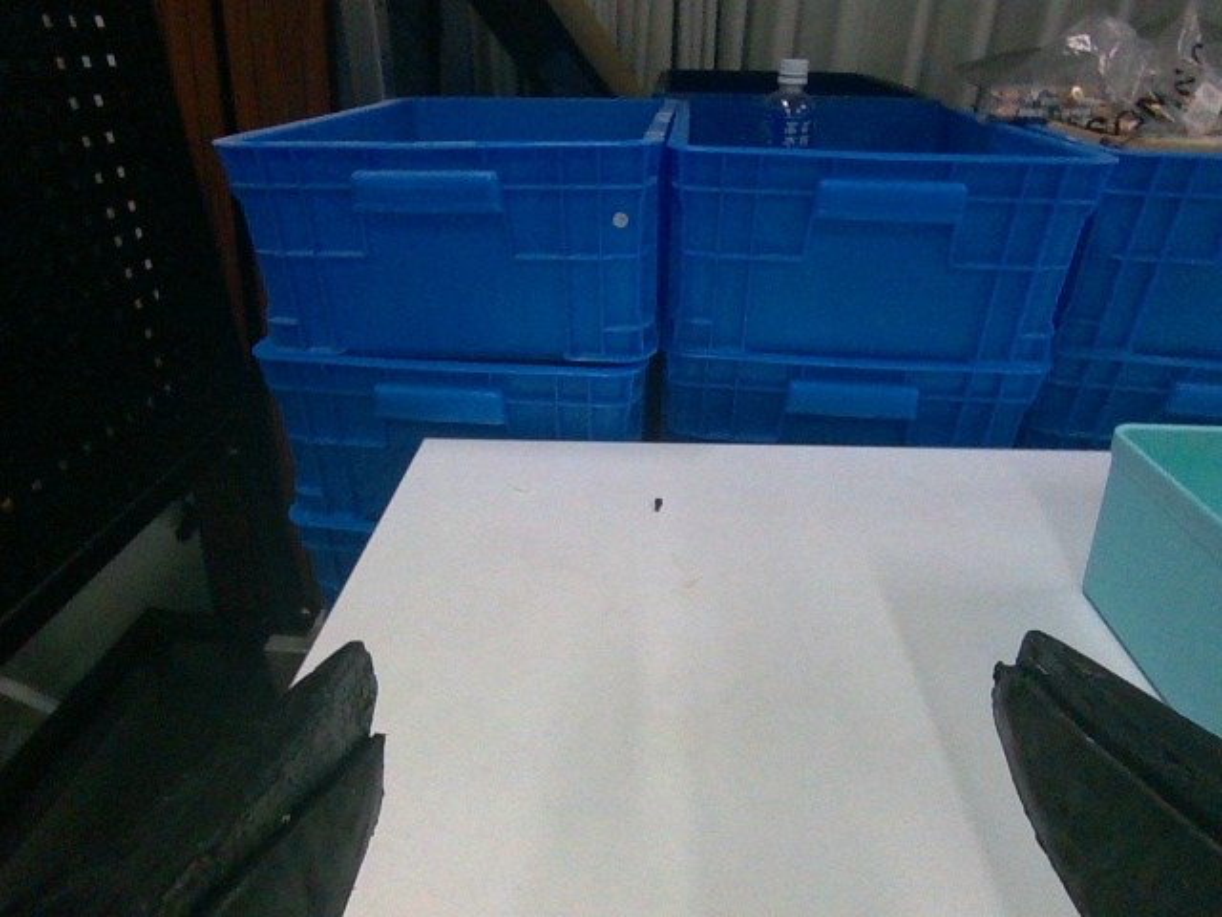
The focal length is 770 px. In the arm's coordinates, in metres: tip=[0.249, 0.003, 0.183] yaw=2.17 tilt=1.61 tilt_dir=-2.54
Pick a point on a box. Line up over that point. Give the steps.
Box: pixel (1165, 554)
Going straight down, the gripper lands: below the image
Offset right in the image ≈ 0.239 m
Offset up in the image ≈ 0.226 m
Image right, in the arm's axes = (cos(yaw), sin(yaw)) = (cos(2.17), sin(2.17)) = (-0.564, 0.826)
Image up, in the arm's axes = (-sin(yaw), cos(yaw)) = (-0.826, -0.564)
Move = offset right · image right + offset up · image up = 0.239 · (-0.564, 0.826) + 0.226 · (-0.826, -0.564) = (-0.321, 0.070) m
Goal = tip + move = (0.249, 0.003) + (-0.321, 0.070) = (-0.072, 0.073) m
Distance to move = √((-0.321)² + 0.070²) = 0.329 m
Lined up to begin with (within 0.02 m)? 0.329 ≥ 0.02, so no
